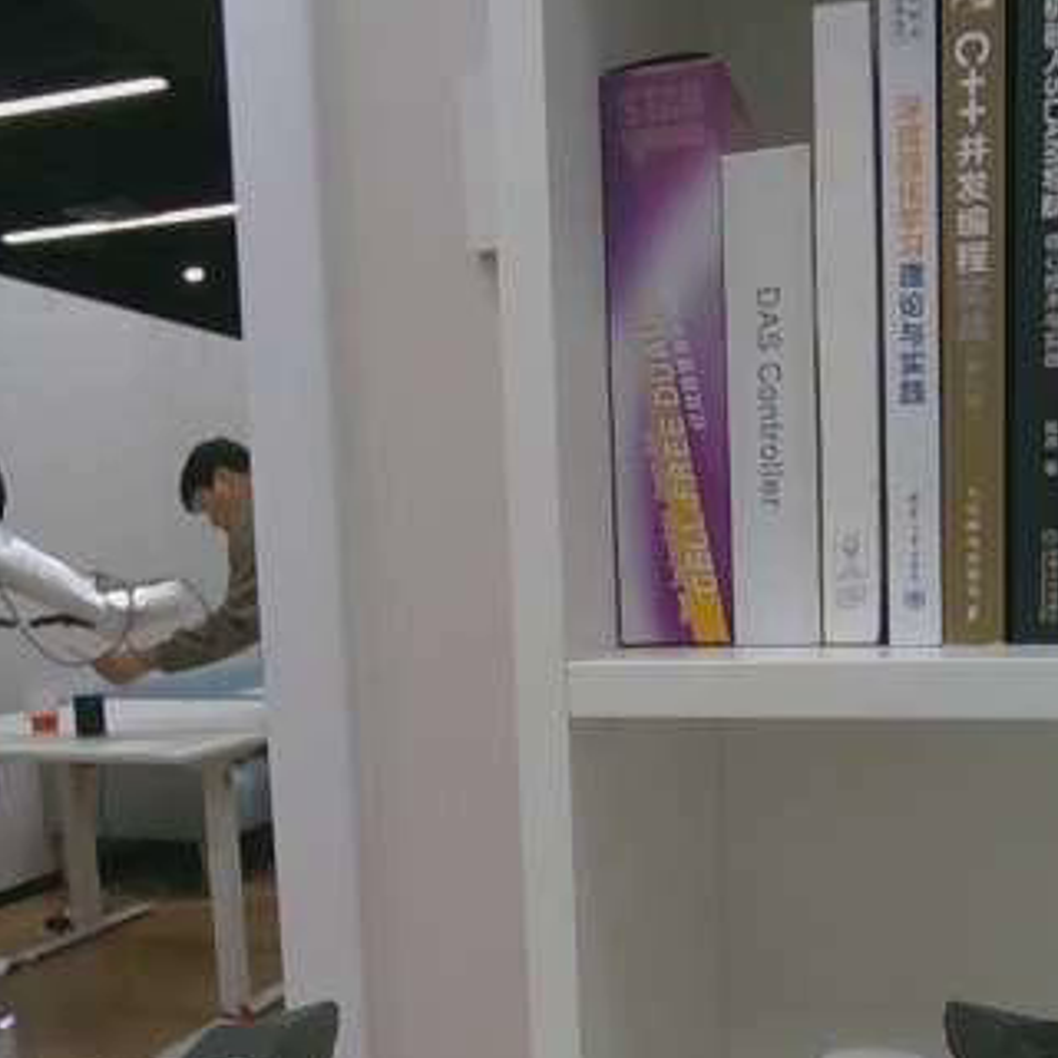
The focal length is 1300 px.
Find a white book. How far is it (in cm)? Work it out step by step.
Position in the image: (765, 183)
Edges: (730, 396), (816, 394)
Size in pixels = √((816 - 730)² + (396 - 394)²) = 86 px
Real size ≈ 3.0 cm
Distance from the camera = focal length · real size / size in pixels = 1300 · 3.0 / 86 = 45.3 cm
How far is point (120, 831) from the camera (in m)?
4.781
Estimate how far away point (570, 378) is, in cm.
42.8
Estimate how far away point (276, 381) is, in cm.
70.7
